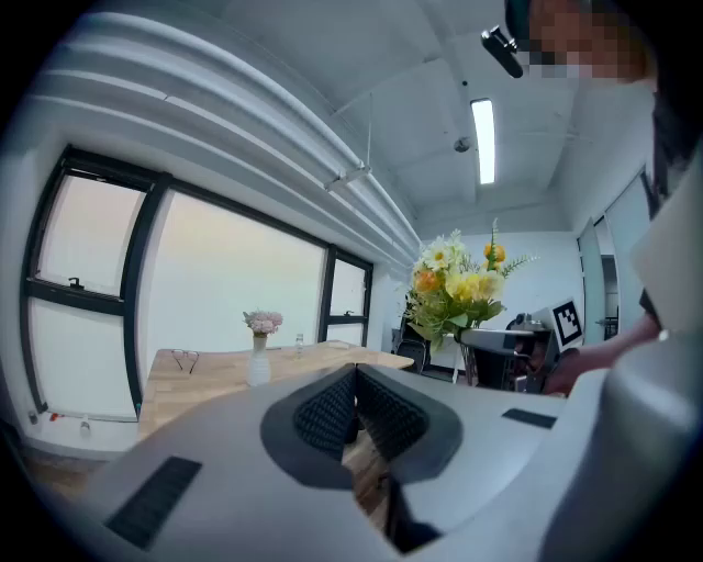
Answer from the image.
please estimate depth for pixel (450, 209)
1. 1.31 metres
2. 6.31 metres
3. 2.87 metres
3
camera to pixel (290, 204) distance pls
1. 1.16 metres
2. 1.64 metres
1
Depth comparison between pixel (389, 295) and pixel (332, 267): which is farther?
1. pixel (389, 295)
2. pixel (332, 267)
1
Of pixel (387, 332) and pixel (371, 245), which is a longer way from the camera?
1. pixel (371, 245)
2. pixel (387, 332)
2
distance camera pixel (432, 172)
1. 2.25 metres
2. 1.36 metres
1
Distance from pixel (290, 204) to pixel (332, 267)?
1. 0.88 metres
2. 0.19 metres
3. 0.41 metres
1
